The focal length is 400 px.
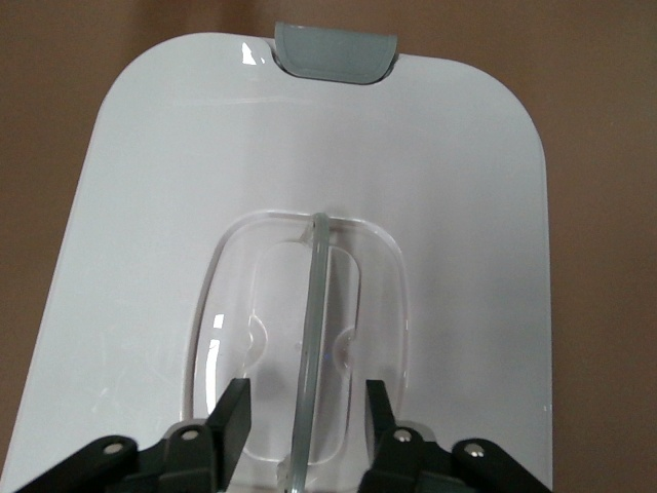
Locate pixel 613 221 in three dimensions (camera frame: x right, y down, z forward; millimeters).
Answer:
(257, -27, 359)

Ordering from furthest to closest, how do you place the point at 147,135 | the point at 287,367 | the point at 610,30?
the point at 610,30, the point at 147,135, the point at 287,367

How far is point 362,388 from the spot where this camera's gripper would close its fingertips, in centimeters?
2.8

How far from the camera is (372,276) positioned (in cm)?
19.0

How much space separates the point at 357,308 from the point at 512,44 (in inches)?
13.99

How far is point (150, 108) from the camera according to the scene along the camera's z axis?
0.204 m

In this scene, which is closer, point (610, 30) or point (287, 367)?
point (287, 367)

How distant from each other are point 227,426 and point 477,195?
154mm

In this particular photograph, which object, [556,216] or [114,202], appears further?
[556,216]

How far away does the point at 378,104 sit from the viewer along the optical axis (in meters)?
0.210

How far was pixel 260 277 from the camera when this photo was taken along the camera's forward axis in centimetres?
18.7

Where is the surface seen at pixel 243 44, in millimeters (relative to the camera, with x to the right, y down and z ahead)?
(-48, -112, 214)

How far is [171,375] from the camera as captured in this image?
17.5 centimetres

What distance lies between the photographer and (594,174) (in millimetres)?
369

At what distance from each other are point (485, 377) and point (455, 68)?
162mm

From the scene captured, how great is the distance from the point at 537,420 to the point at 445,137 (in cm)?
14.3

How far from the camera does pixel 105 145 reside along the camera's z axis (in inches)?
7.79

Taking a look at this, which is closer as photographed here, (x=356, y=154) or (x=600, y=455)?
(x=356, y=154)

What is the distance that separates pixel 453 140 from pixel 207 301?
0.482 ft

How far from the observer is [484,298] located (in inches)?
7.44

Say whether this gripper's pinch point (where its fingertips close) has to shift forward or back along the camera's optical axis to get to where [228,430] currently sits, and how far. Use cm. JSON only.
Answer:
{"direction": "back", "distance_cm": 3.4}

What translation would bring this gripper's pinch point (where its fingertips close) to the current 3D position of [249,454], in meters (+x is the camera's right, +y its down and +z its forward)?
(-0.025, 0.025, 0.006)

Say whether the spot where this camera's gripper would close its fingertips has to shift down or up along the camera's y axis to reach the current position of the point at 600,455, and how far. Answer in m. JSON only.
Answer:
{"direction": "down", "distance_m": 0.102}

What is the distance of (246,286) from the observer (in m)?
0.186

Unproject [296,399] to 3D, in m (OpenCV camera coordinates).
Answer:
(-0.015, 0.061, 0.163)

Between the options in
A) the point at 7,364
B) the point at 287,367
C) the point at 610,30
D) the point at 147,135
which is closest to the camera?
the point at 287,367

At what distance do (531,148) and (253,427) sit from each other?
0.193 metres
